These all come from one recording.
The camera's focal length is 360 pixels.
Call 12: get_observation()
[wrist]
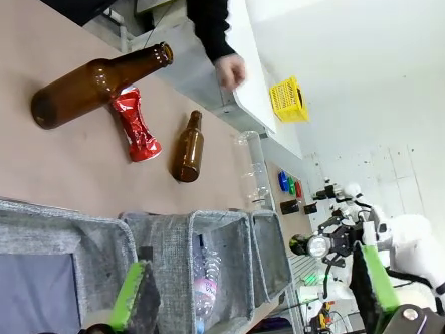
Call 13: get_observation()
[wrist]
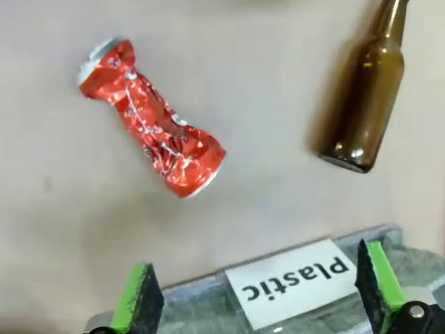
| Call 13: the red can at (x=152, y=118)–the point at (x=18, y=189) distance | 0.13 meters |
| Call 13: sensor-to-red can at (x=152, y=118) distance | 0.25 meters |
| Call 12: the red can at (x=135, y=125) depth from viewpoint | 0.57 meters |
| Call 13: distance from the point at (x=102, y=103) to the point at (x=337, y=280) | 0.24 meters |
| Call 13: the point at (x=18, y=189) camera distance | 0.27 meters |
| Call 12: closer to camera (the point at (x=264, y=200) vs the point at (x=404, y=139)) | the point at (x=264, y=200) |
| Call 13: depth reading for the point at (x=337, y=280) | 0.29 meters |
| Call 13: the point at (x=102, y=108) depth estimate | 0.28 meters |
